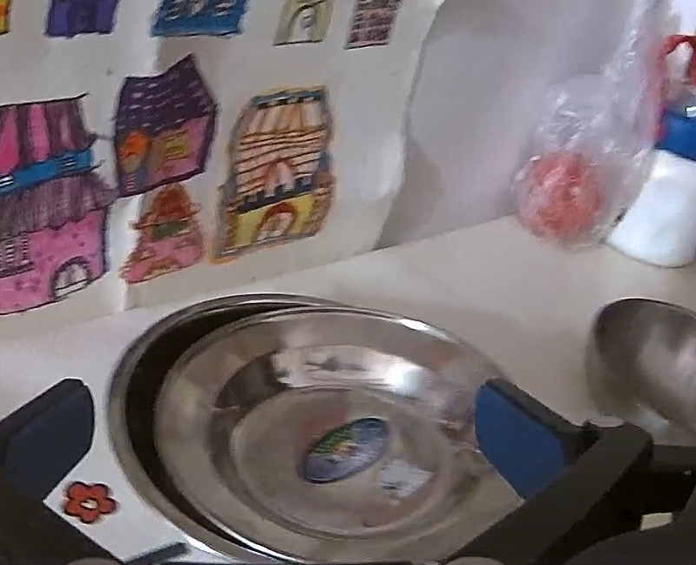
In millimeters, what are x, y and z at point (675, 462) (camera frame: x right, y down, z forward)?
(51, 29, 90)

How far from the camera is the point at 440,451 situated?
0.283m

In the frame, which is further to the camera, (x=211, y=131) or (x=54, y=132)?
(x=211, y=131)

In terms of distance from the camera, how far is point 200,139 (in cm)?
32.8

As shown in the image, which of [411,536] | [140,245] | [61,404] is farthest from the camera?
[140,245]

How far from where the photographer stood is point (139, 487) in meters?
0.212

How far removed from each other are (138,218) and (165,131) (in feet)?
0.158

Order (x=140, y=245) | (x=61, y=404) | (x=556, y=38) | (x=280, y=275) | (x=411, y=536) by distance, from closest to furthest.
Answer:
(x=61, y=404)
(x=411, y=536)
(x=140, y=245)
(x=280, y=275)
(x=556, y=38)

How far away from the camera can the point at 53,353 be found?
30.1cm

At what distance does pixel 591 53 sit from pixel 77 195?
1.564 ft

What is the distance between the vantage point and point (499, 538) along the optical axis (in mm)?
70

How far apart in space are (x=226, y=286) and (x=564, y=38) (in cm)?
36.0

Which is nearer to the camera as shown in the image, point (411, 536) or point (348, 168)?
point (411, 536)

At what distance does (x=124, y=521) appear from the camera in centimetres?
23.2

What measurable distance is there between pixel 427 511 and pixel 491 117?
1.117 feet

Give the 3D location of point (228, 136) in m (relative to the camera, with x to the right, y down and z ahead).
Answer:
(-0.063, -0.078, 0.339)

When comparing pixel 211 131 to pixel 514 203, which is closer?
pixel 211 131

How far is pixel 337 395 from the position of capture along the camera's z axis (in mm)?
307

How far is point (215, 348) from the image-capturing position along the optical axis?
297mm

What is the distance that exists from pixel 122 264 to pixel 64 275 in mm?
33

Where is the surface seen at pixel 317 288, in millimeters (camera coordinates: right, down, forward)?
(-19, 4, 407)

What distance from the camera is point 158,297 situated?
358 mm

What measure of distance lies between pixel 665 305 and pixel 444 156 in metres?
0.200
